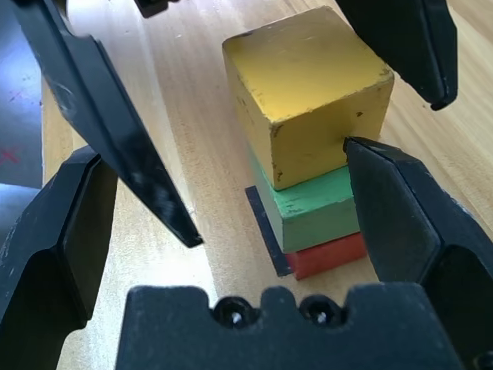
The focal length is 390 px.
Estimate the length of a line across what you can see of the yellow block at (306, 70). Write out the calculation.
Real span: about 5.5 cm
Opposite edges: (287, 18), (341, 165)
Span in the image = sqrt((341 - 287)^2 + (165 - 18)^2) = 157 px
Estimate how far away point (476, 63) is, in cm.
25.9
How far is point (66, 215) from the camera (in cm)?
8.9
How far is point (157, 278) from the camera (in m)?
0.212
